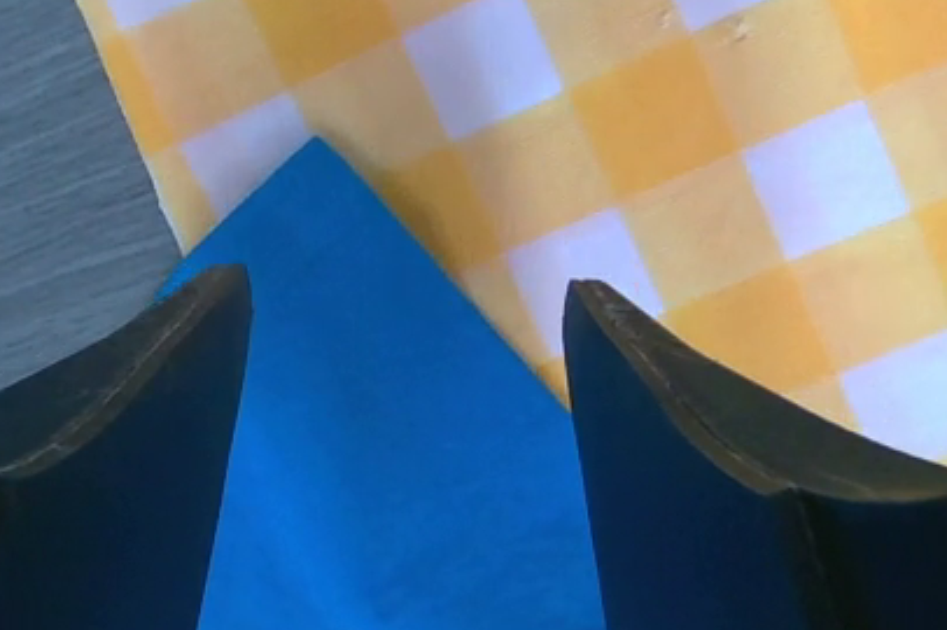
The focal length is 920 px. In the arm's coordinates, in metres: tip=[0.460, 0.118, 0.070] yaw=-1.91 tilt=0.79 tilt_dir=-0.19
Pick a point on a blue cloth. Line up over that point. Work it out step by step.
Blue cloth: pixel (402, 579)
Where the gripper would land: (435, 256)
Offset right in the picture ≈ -0.007 m
Offset up in the picture ≈ -0.073 m
Picture right, in the arm's axes = (cos(yaw), sin(yaw)) = (cos(-1.91), sin(-1.91)) = (-0.333, -0.943)
Picture up, in the arm's axes = (-sin(yaw), cos(yaw)) = (0.943, -0.333)
Move = offset right · picture right + offset up · picture up = -0.007 · (-0.333, -0.943) + (-0.073) · (0.943, -0.333) = (-0.067, 0.031) m
Target = tip + move = (0.460, 0.118) + (-0.067, 0.031) = (0.393, 0.149) m
Length of the move = √((-0.067)² + 0.031²) = 0.074 m
Lined up to begin with (within 0.02 m)? 0.074 ≥ 0.02, so no
